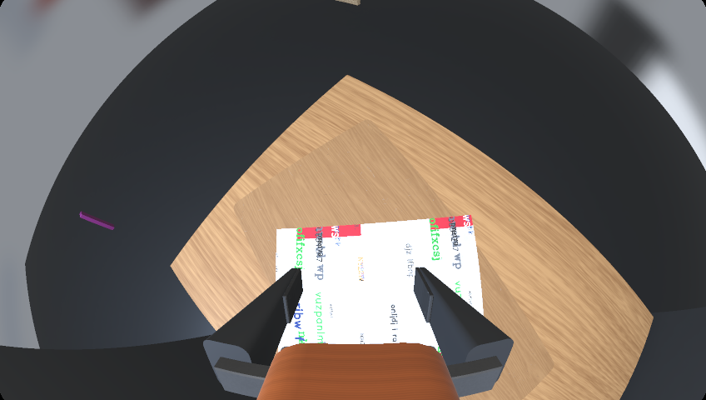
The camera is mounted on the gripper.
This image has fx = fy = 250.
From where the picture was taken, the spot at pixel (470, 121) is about 149 centimetres away.
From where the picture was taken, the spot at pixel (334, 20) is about 204 centimetres away.
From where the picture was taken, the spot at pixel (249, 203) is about 39 centimetres away.
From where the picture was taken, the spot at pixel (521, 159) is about 137 centimetres away.
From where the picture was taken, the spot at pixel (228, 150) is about 158 centimetres away.
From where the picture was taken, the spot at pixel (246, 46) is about 204 centimetres away.
